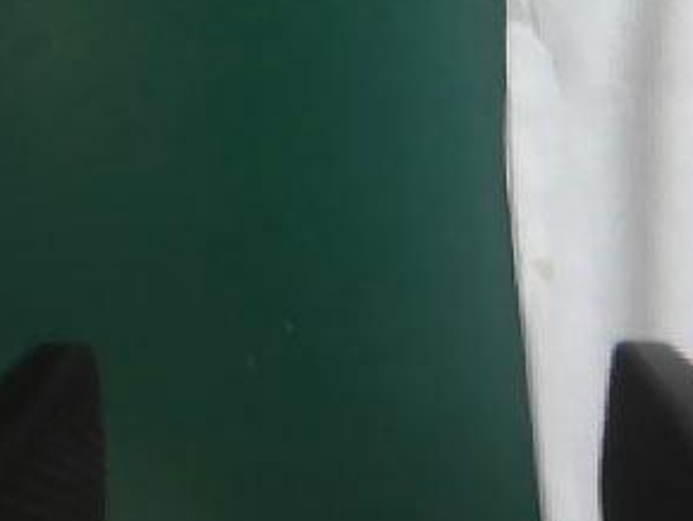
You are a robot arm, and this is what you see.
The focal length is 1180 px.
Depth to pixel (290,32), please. 32.4 cm.
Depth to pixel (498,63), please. 31.0 cm.
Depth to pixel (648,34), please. 29.5 cm.
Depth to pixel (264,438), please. 30.4 cm.
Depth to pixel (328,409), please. 30.1 cm.
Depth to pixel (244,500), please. 30.2 cm.
